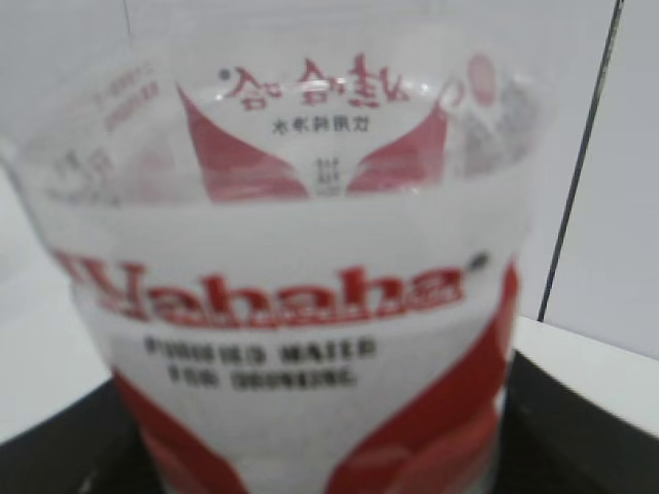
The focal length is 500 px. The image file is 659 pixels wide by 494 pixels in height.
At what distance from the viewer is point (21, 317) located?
0.366 metres

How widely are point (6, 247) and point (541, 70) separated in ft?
1.487

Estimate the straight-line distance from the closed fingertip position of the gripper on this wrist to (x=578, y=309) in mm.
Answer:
280

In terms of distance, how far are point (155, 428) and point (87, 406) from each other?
1.1 centimetres

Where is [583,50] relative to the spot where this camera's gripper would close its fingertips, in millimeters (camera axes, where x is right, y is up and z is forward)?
(141, 124, 162)

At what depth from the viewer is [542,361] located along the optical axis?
32.7 cm

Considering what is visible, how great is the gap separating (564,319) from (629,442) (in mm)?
313

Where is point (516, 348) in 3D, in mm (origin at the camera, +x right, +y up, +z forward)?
(124, -81, 341)

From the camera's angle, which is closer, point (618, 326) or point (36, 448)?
point (36, 448)

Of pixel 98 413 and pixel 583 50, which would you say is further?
pixel 583 50

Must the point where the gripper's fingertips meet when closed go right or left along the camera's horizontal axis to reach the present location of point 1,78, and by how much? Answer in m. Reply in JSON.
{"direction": "left", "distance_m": 0.381}

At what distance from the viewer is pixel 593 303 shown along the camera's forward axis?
336mm

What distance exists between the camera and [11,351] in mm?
334

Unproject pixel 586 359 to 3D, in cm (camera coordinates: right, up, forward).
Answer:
(16.4, -8.5, 32.9)

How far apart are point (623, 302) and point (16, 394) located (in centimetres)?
37.7

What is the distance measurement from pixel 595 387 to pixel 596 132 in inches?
6.01

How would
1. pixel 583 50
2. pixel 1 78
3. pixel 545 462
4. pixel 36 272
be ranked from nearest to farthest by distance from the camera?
pixel 545 462, pixel 583 50, pixel 36 272, pixel 1 78

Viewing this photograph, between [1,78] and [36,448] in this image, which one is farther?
[1,78]

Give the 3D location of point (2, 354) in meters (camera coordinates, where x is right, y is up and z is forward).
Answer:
(-0.214, -0.082, 0.331)

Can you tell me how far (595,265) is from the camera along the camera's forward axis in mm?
326

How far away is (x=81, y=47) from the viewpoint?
0.498m

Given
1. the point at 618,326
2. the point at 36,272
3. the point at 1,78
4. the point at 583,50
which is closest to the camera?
the point at 583,50

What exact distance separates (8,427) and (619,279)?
0.370m

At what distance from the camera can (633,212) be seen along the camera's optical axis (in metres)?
0.303

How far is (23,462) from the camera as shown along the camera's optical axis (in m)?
0.062

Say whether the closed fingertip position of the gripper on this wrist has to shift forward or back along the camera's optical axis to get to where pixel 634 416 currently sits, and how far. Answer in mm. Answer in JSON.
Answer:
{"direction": "forward", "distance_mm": 167}

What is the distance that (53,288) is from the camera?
0.397m
